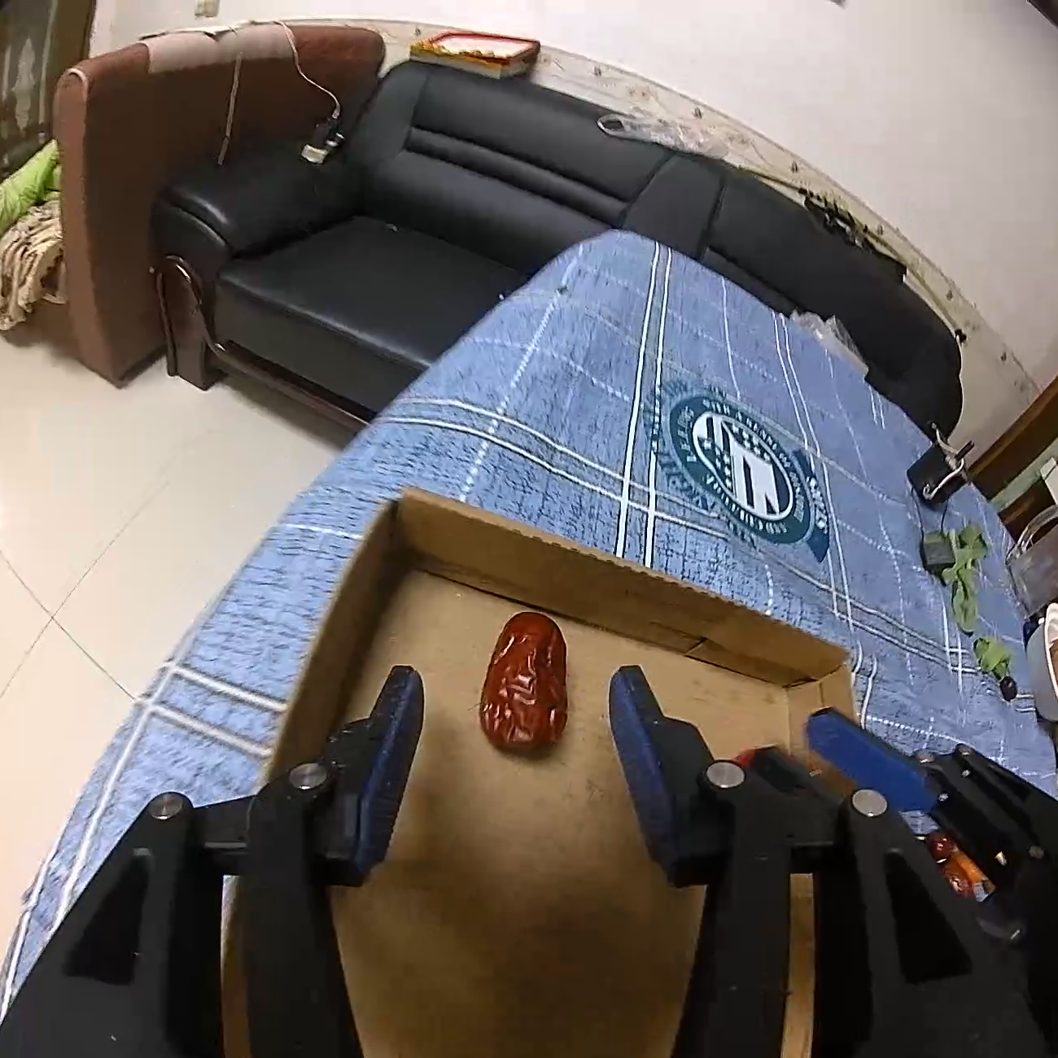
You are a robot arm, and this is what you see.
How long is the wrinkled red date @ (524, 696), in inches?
1.7 inches.
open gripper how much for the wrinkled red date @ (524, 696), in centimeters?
2.5 centimeters.
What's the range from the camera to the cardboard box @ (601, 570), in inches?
6.4 inches.
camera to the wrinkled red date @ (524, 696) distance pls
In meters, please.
0.138 meters.
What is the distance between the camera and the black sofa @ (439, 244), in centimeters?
106.6 centimeters.
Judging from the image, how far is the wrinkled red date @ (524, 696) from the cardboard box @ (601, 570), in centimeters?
5.0 centimeters.
